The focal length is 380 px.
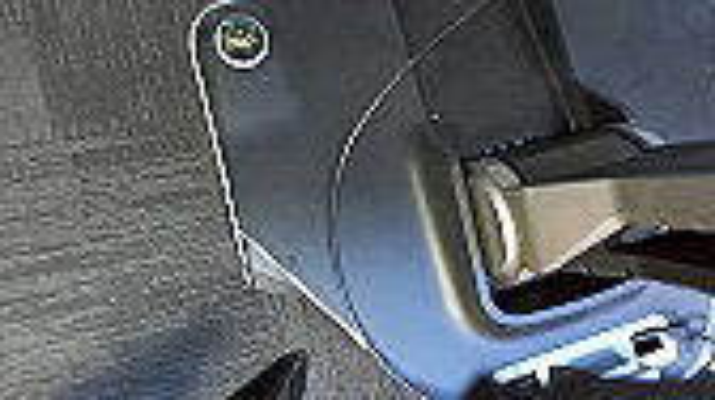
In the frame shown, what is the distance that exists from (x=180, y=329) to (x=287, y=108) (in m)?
0.456

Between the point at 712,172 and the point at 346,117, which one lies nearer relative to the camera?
the point at 712,172

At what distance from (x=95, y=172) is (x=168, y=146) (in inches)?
4.76

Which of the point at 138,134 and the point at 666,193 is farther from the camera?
the point at 138,134

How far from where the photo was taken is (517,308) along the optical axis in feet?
1.326

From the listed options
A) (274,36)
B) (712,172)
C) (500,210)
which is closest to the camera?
(712,172)

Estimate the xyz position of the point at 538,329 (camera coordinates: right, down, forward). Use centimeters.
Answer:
(20.2, 13.0, 41.3)

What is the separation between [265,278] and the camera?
405mm

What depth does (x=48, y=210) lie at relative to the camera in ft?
2.011

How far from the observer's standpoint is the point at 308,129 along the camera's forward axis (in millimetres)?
404

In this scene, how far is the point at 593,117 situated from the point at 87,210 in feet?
2.454

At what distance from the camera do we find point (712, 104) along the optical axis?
0.473 meters

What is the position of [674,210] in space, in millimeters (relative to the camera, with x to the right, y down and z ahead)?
(179, 0, 211)

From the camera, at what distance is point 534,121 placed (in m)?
0.465

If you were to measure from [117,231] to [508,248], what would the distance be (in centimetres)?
60.6

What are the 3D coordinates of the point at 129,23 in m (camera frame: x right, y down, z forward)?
(-0.367, -0.309, 0.624)

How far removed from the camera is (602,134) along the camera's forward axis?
37.2cm

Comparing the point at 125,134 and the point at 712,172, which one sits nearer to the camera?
the point at 712,172

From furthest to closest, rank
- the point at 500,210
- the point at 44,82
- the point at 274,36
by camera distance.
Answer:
1. the point at 44,82
2. the point at 274,36
3. the point at 500,210

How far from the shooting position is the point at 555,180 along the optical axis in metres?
0.288

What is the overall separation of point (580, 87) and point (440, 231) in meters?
0.253

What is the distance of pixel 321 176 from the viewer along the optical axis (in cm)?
40.2

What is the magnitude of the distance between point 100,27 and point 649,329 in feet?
2.908
